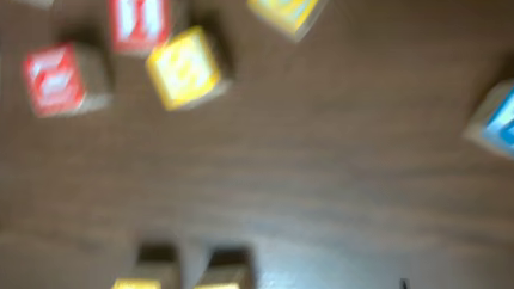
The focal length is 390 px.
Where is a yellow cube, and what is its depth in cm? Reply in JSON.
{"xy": [182, 66], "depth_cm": 20.4}
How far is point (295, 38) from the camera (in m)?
0.22
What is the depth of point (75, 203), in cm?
26.2
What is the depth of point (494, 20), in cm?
21.1
